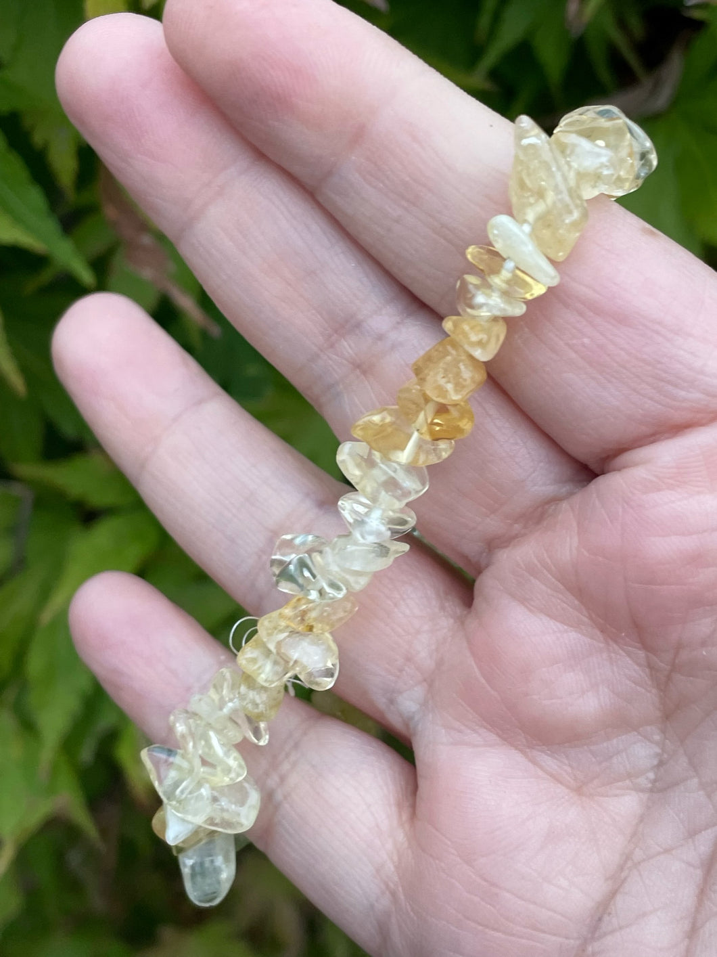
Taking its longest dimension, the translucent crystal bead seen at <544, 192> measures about 0.7 inches.
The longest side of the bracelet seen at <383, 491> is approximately 4.4 inches.
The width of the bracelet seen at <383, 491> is 0.5 inches.
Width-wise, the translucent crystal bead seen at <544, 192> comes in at 0.3 inches.
